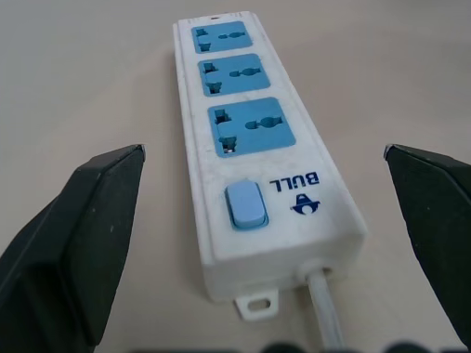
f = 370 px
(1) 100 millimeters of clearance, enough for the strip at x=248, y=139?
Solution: yes
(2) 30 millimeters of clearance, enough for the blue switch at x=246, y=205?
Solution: yes
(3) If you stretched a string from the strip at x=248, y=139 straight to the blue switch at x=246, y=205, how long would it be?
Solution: 35 millimeters
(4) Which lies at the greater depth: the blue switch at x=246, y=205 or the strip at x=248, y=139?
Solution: the strip
